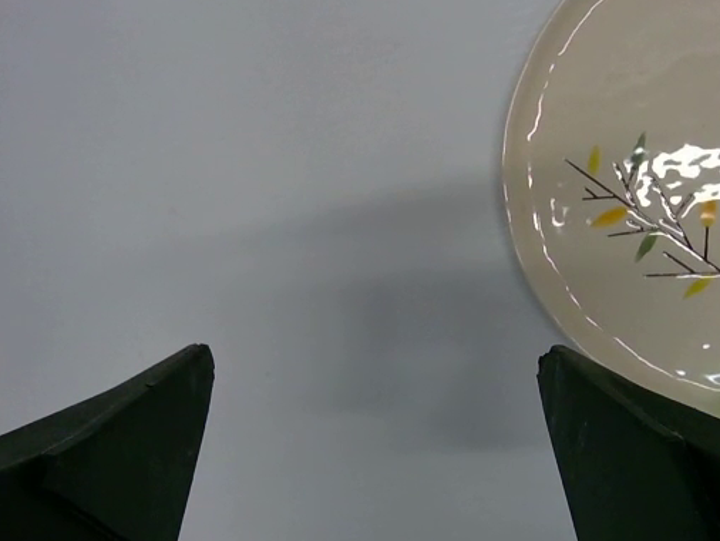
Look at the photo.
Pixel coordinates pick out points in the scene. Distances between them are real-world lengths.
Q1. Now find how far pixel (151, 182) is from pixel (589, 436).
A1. 11.0 inches.

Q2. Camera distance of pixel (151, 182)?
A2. 12.7 inches.

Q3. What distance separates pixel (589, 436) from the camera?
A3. 4.4 inches.

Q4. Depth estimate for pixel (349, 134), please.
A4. 10.8 inches.

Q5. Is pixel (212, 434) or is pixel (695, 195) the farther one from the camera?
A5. Pixel (212, 434).

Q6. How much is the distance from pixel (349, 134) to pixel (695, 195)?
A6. 6.1 inches.

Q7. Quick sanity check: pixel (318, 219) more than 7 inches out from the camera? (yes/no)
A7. Yes.

